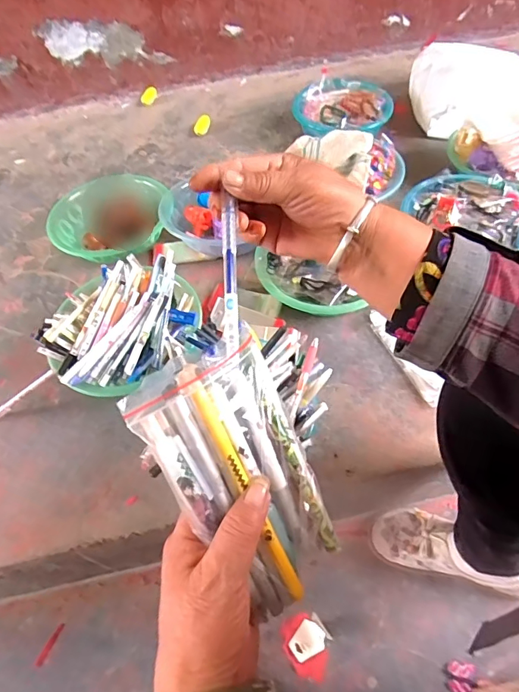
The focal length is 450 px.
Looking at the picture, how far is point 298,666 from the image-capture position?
0.662 meters

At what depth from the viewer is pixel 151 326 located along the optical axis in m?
0.653

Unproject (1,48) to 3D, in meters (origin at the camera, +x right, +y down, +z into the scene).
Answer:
(-0.679, -0.783, 1.155)

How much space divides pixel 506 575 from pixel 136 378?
57.5 cm

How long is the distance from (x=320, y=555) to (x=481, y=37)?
1.553 metres

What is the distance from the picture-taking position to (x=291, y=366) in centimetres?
60.9

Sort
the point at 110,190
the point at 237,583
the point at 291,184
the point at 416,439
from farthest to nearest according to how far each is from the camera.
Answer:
the point at 110,190 > the point at 416,439 > the point at 291,184 > the point at 237,583

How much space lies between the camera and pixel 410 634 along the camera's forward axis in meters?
0.680

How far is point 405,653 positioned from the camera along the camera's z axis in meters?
0.667

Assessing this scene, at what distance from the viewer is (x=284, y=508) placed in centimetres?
29.6

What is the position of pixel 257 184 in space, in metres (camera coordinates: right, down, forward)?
(-0.001, -0.113, 0.309)

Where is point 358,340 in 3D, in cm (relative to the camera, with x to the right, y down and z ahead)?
(16.2, -1.1, 73.4)

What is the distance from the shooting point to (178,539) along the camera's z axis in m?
0.277

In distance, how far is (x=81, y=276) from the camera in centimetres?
87.5

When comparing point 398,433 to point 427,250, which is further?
point 398,433

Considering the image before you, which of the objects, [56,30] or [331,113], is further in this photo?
[56,30]

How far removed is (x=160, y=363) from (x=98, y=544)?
0.249m

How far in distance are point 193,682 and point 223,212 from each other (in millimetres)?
272

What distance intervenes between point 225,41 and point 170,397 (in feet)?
4.237

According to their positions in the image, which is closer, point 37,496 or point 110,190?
point 37,496

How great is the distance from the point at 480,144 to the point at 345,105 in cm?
32.0

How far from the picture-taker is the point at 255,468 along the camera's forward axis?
11.26 inches

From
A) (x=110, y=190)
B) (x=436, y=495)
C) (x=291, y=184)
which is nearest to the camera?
(x=291, y=184)
